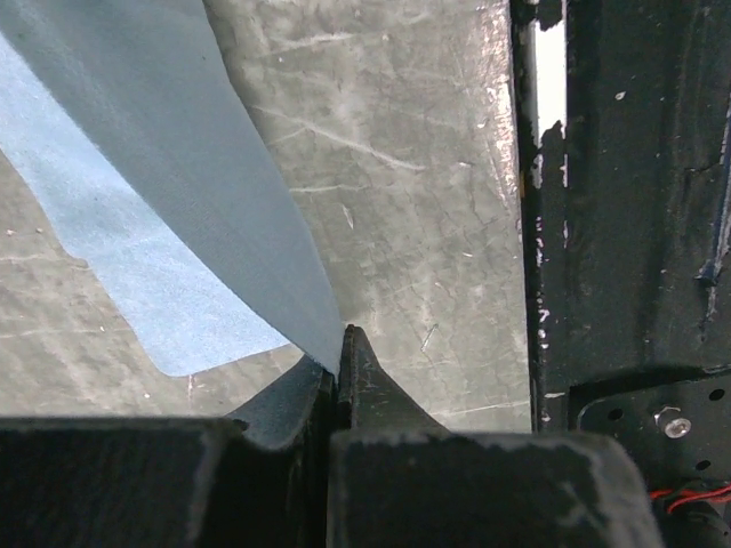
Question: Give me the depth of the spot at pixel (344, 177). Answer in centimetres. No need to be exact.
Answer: 15

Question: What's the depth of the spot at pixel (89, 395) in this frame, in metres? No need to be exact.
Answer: 0.18

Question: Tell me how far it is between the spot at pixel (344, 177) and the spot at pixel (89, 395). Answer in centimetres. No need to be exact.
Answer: 13

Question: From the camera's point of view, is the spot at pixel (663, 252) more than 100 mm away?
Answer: Yep.

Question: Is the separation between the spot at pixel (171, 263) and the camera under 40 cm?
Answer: Yep.

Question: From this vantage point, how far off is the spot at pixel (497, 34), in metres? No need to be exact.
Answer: 0.14

